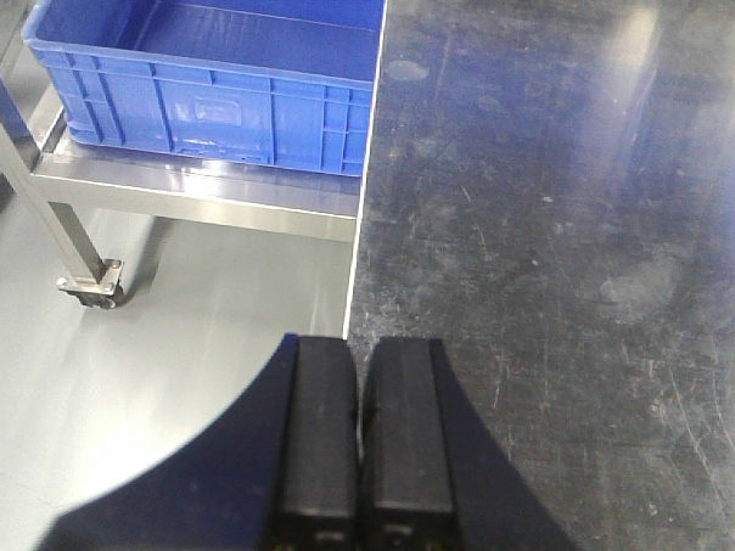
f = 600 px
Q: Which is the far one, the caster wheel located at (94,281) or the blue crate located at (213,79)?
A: the caster wheel
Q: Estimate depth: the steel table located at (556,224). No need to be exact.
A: 12 inches
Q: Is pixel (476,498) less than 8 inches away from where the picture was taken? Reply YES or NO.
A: YES
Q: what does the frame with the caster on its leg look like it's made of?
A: shiny metal, maybe stainless steel
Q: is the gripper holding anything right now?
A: no, its fingers don't seem to be holding anything.
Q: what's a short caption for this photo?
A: gripper over a scuffed work surface
